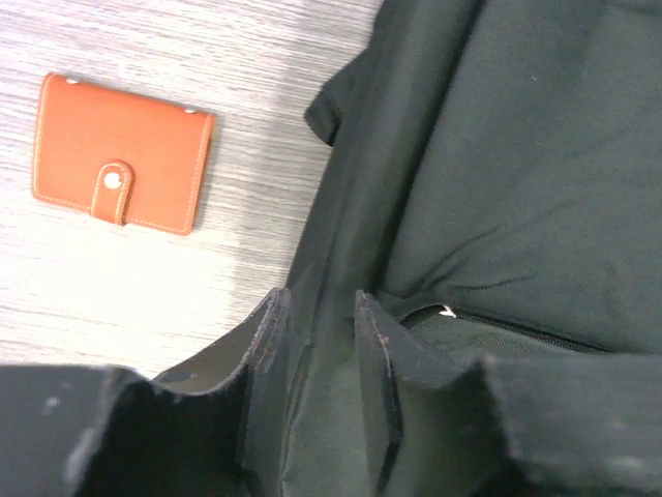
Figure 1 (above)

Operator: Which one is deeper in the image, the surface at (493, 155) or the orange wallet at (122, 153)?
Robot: orange wallet at (122, 153)
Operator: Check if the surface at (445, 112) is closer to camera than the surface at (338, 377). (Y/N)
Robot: Y
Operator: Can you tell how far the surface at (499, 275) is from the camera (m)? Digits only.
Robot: 0.201
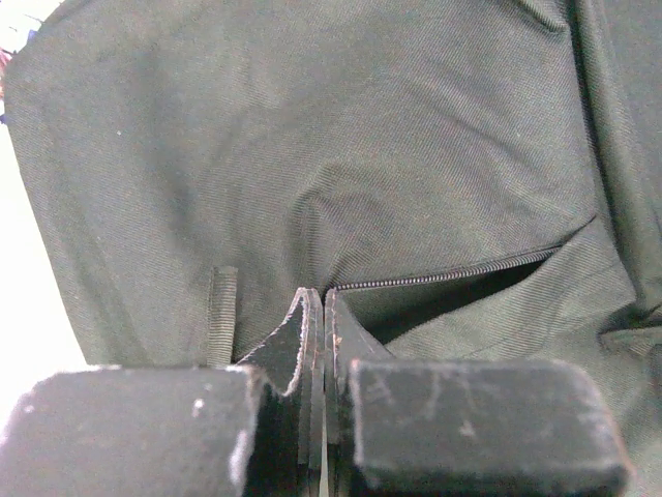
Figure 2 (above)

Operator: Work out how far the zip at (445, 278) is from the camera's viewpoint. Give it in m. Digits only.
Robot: 0.190
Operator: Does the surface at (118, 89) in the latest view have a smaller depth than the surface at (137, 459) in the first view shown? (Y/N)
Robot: N
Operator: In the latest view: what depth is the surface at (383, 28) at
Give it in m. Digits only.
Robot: 0.182
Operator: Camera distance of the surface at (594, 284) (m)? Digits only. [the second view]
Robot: 0.188
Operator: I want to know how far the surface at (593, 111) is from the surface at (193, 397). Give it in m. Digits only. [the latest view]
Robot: 0.214
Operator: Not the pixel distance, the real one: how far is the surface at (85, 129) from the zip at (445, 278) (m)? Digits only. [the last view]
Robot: 0.197
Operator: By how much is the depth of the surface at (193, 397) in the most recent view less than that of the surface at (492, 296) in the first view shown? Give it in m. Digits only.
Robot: 0.168
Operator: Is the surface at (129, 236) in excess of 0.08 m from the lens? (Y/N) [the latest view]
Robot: Y
